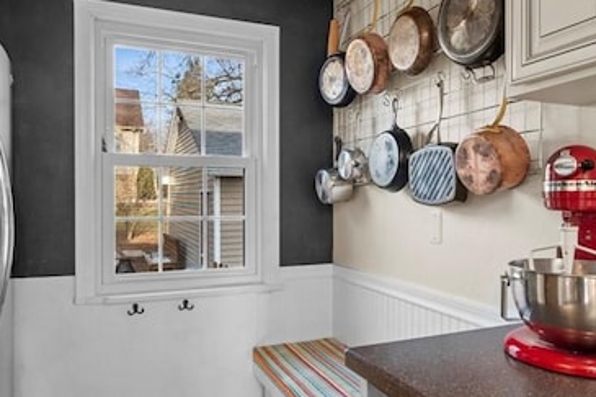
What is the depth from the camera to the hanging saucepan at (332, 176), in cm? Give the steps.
Opposite edges: (335, 136), (348, 200)
True size across the view ≈ 34.3 cm
Size in the image = sqrt((348 - 335)^2 + (200 - 136)^2) = 65 px
Focal length ≈ 480 px
Distance = focal length * true size / size in the image = 480 * 34.3 / 65 = 253.3 cm
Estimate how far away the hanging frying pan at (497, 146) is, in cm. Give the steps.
Opposite edges: (503, 96), (473, 194)
True size across the view ≈ 32.5 cm
Size in the image = sqrt((503 - 473)^2 + (194 - 96)^2) = 102 px
Distance = focal length * true size / size in the image = 480 * 32.5 / 102 = 152.9 cm
